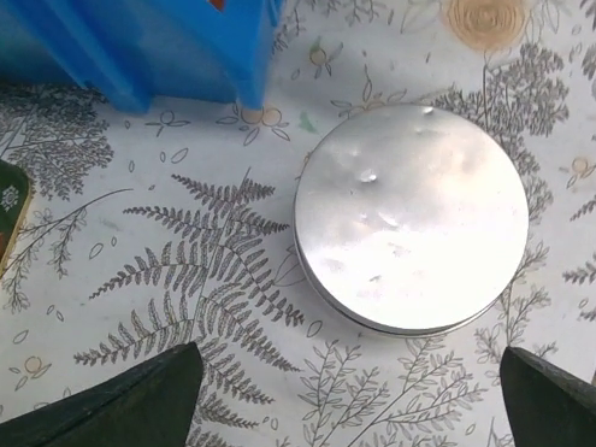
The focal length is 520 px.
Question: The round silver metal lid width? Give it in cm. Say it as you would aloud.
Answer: Eight centimetres.

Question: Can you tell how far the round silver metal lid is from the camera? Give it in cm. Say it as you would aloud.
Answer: Eighteen centimetres.

